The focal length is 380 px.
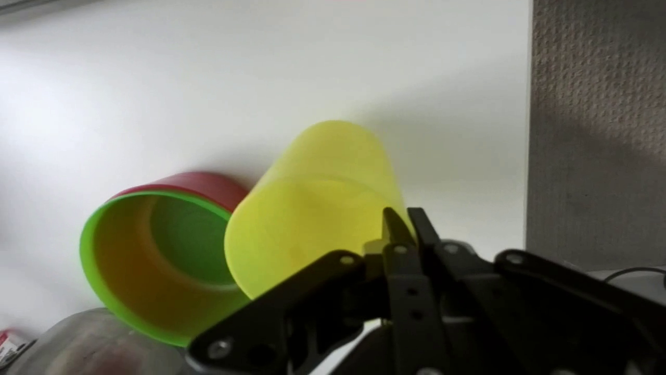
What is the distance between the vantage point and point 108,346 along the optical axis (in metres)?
0.288

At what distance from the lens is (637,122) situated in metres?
0.925

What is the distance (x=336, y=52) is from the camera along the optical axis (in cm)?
21.3

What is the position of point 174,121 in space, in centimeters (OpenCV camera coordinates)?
(-10.2, -4.4, 24.3)

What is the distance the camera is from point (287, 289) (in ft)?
0.344

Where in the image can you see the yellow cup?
[312,213]

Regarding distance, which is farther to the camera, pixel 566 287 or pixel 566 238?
pixel 566 238

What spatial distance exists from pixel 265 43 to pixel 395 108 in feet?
0.271

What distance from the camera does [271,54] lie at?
8.57 inches

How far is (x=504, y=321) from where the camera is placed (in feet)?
0.283

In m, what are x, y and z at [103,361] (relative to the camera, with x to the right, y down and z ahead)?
(-0.170, 0.125, 0.279)

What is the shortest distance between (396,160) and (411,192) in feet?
0.081

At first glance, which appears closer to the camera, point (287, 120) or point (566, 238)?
point (287, 120)

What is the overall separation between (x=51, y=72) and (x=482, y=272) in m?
0.272

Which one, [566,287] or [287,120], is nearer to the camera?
[566,287]

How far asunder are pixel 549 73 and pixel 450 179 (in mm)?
828

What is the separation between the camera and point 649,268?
3.577ft

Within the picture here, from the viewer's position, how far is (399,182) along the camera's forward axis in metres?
0.245
